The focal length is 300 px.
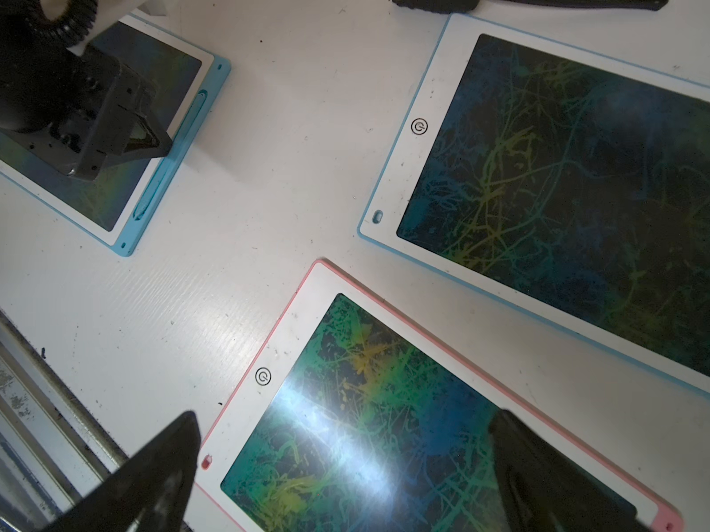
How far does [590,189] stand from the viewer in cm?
22.3

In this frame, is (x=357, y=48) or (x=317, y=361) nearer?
(x=317, y=361)

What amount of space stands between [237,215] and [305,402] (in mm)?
150

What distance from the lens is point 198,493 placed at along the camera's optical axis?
221mm

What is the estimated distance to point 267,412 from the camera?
8.76 inches

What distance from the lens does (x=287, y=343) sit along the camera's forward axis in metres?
0.227

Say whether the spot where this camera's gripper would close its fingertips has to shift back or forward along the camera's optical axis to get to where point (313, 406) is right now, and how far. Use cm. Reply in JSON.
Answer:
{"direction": "forward", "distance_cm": 12.5}

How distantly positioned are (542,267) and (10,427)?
445mm

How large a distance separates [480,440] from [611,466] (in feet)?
0.266

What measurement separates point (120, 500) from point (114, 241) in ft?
0.824

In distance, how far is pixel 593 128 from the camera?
8.96 inches

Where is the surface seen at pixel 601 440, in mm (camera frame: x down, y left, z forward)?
(107, -161, 207)

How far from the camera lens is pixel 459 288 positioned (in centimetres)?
22.5

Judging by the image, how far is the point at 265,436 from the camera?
0.724 ft

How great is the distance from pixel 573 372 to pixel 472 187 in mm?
137

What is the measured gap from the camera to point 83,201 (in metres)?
0.254

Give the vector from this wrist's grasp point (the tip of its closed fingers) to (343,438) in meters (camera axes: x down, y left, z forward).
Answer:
(0.066, 0.003, 0.121)

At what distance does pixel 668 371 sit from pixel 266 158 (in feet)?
1.042

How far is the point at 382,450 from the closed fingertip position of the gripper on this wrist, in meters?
0.141

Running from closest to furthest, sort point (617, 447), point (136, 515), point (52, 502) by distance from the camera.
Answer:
1. point (136, 515)
2. point (617, 447)
3. point (52, 502)

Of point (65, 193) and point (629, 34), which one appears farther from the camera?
point (65, 193)

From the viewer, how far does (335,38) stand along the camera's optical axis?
0.836 ft

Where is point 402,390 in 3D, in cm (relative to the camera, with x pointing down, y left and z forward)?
(8.3, -3.3, 21.7)

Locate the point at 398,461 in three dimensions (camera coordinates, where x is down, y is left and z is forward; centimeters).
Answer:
(12.8, -3.0, 21.3)

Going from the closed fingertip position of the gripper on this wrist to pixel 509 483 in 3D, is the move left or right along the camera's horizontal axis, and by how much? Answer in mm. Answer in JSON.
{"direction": "right", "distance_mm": 51}

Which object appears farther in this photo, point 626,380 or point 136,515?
point 626,380

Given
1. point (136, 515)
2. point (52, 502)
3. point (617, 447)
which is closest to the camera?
point (136, 515)
